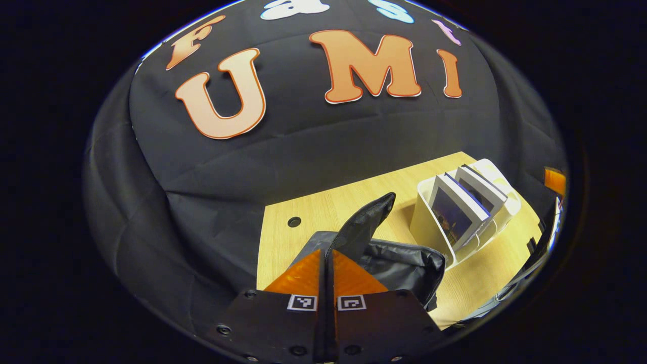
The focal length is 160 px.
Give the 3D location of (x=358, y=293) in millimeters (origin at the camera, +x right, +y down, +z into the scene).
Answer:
(21, 70, 71)

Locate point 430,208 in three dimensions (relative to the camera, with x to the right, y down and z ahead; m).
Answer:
(0.283, 0.065, 0.349)

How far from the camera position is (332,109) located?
0.44m

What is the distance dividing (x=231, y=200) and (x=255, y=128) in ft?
1.16

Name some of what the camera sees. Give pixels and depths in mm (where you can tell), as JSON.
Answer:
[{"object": "white plastic bookshelf", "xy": [429, 222], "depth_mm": 313}, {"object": "light wooden table", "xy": [313, 207], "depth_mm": 630}, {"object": "dark grey schoolbag", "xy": [404, 260]}]

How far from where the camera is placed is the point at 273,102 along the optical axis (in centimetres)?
38.0

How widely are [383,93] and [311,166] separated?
0.40m

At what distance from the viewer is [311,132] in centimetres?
48.5

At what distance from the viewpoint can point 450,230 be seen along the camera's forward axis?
26.6 centimetres

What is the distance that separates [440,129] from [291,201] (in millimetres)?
816

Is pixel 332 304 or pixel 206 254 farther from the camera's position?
pixel 206 254

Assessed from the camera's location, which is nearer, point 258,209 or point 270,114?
point 270,114

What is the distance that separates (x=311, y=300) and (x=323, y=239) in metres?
0.40

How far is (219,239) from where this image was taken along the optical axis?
2.065 ft

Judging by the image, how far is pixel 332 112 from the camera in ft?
1.48

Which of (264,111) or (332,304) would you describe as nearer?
(332,304)

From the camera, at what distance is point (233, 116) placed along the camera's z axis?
373mm

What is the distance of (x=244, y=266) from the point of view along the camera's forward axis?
70.9cm
